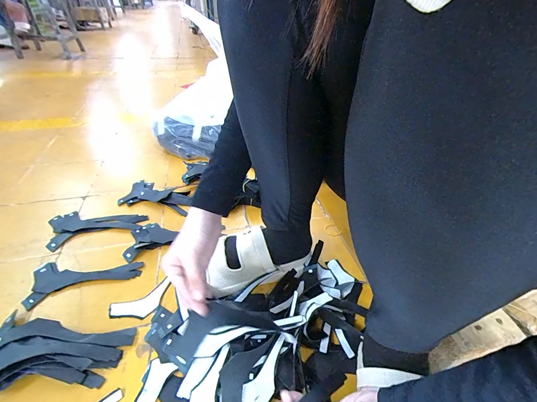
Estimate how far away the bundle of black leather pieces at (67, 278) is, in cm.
52.4
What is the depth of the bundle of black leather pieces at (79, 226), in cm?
64.0
